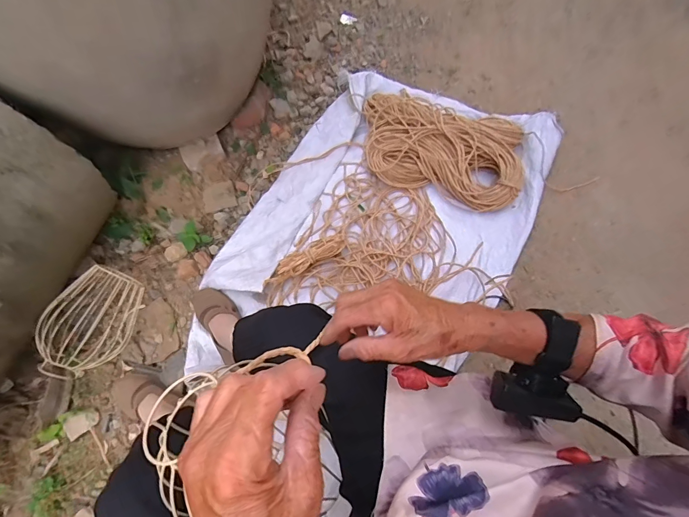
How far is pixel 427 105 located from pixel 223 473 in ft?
3.809

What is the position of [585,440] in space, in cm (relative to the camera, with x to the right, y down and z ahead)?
(53.3, 40.1, 80.1)

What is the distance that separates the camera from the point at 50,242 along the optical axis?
30.37 inches

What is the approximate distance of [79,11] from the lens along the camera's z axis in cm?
60.8

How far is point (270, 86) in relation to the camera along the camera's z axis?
1.248 metres

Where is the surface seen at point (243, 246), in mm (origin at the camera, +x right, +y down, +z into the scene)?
(-271, -32, 975)

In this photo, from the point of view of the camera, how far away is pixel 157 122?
2.951ft

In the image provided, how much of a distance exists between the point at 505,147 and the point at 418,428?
89.1 cm

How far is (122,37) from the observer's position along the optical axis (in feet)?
2.196

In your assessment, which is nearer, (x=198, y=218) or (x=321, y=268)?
(x=321, y=268)

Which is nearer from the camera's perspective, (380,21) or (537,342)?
(537,342)

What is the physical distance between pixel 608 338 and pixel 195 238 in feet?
3.118

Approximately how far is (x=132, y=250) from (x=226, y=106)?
1.629 ft

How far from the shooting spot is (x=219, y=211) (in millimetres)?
1070

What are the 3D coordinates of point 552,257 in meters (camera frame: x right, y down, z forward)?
(0.562, -0.002, 0.979)

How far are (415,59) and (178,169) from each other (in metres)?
0.941

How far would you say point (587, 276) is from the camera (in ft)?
3.072

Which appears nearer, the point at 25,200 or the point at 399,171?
the point at 25,200

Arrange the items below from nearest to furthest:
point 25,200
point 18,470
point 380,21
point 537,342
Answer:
point 537,342 < point 25,200 < point 18,470 < point 380,21

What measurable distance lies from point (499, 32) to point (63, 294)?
1718mm

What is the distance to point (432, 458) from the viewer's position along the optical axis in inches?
12.57

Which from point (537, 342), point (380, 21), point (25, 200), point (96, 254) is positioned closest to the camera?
point (537, 342)

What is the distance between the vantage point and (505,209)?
105.2 centimetres
